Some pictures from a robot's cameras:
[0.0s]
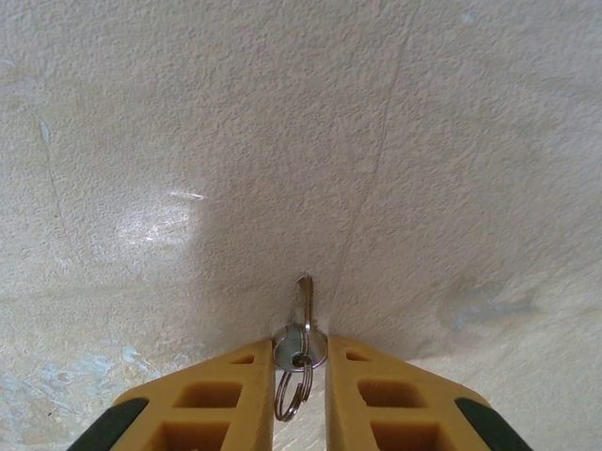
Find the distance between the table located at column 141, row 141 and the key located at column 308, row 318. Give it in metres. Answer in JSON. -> {"result_m": 0.051}
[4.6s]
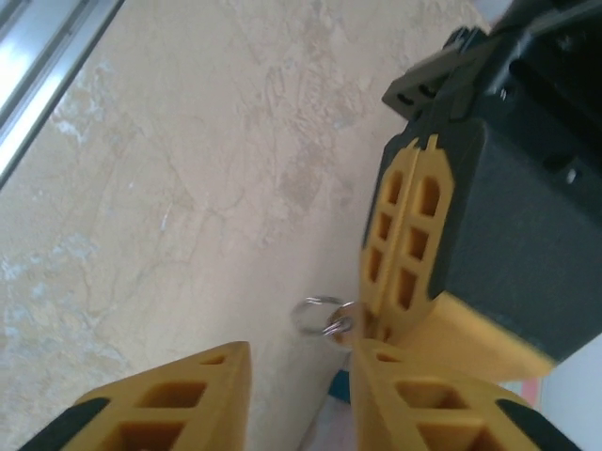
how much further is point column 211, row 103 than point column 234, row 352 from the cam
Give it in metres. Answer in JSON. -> {"result_m": 0.230}
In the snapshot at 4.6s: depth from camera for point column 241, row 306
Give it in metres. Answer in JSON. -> {"result_m": 0.309}
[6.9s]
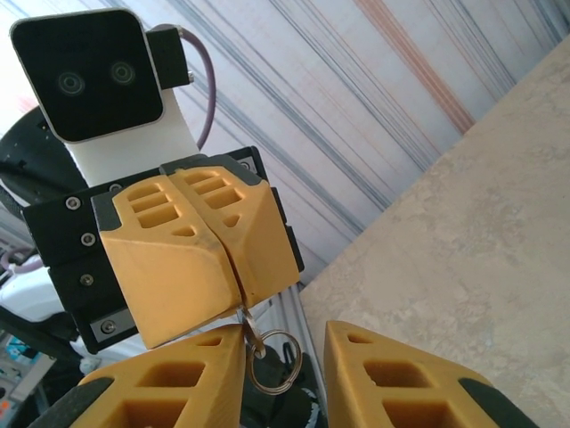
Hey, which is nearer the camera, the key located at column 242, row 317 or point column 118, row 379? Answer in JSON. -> {"result": "point column 118, row 379"}
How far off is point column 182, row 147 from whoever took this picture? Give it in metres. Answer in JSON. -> {"result_m": 0.156}
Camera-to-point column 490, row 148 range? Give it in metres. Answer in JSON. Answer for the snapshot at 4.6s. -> {"result_m": 0.075}
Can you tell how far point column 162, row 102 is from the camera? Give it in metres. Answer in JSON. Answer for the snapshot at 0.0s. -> {"result_m": 0.062}
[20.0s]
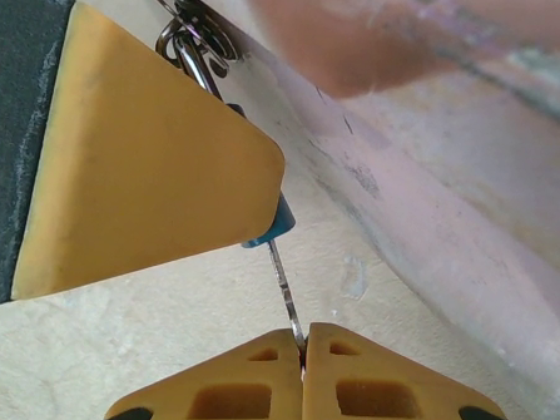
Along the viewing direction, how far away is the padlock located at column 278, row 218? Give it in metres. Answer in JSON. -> {"result_m": 0.087}
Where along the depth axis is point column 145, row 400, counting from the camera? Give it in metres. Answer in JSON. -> {"result_m": 0.070}
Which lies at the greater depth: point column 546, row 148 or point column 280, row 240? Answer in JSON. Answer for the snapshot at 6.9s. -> {"result": "point column 546, row 148"}
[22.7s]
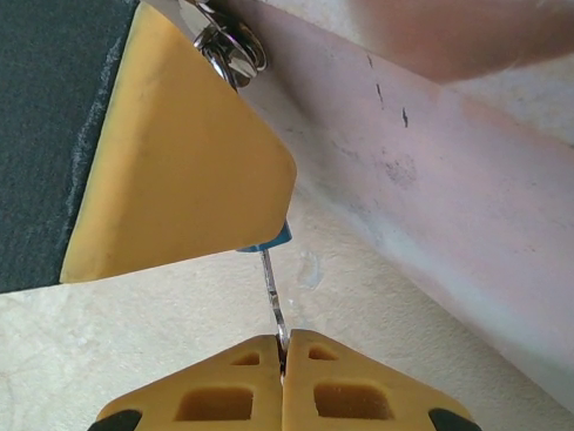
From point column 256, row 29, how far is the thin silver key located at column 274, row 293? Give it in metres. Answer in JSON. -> {"result_m": 0.102}
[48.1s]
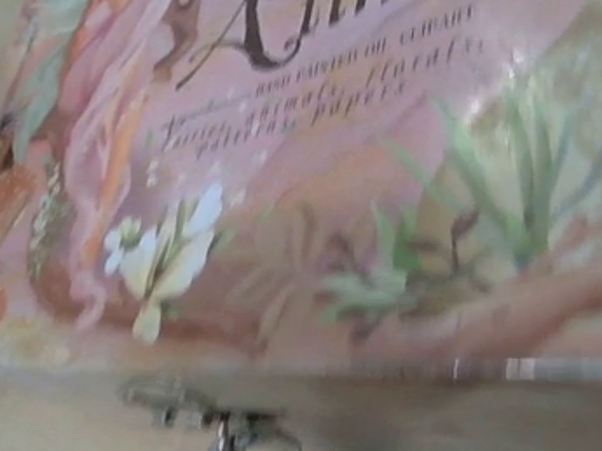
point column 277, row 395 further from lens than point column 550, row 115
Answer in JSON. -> {"result": true}
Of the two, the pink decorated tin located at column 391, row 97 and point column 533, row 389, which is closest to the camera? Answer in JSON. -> {"result": "point column 533, row 389"}
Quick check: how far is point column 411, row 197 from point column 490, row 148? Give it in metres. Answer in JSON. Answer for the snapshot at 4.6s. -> {"result_m": 0.025}
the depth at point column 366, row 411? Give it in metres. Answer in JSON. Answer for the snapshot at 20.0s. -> {"result_m": 0.077}
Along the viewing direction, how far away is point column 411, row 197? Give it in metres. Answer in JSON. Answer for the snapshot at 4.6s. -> {"result_m": 0.096}
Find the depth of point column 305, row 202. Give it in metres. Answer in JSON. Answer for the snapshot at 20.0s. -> {"result_m": 0.185}
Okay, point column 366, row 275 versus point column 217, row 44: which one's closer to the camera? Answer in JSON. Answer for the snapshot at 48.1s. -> {"result": "point column 366, row 275"}
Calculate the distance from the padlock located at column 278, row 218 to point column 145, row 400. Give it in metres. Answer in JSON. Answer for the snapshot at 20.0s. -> {"result_m": 0.035}
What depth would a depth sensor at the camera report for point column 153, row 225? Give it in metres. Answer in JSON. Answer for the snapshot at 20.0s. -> {"result_m": 0.067}
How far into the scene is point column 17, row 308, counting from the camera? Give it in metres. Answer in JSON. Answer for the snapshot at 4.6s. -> {"result_m": 0.228}
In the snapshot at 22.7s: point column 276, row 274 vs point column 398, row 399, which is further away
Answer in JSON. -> {"result": "point column 276, row 274"}
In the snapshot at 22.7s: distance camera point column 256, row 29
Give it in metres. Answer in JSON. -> {"result_m": 0.089}
